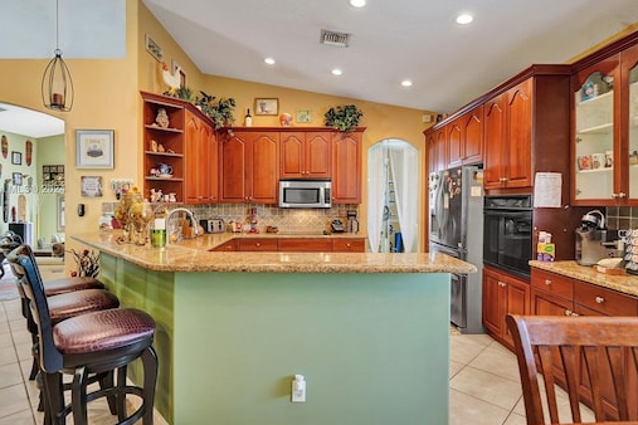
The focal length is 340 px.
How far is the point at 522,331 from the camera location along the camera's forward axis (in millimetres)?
1062

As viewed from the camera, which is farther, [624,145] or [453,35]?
[453,35]

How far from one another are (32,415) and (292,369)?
1.73 metres

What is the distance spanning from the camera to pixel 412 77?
12.7ft

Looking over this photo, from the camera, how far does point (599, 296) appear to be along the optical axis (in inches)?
85.3

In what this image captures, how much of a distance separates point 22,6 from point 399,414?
17.2 feet

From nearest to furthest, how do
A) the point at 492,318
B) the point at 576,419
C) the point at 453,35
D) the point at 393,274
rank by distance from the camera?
1. the point at 576,419
2. the point at 393,274
3. the point at 453,35
4. the point at 492,318

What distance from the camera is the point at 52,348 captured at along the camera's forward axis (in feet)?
4.72

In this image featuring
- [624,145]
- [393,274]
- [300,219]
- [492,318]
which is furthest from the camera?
[300,219]

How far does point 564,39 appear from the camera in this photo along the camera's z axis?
8.78ft

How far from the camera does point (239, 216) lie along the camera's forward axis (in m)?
5.12

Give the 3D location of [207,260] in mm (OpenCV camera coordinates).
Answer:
(-561, 237, 1685)

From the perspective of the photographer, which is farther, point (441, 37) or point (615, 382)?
point (441, 37)

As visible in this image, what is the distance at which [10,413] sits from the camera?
214 centimetres

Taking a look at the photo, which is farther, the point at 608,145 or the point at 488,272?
the point at 488,272

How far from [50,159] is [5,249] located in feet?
28.4

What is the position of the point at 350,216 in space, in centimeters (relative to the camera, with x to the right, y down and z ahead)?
(47, 5, 515)

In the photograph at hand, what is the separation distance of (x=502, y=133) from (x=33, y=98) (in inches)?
182

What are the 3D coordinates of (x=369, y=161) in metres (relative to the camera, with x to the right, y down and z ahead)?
(0.79, -0.83, 5.38)

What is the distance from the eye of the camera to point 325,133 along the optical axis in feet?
16.0

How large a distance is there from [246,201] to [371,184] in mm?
1978

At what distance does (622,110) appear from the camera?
230cm

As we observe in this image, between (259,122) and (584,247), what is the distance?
4.08m
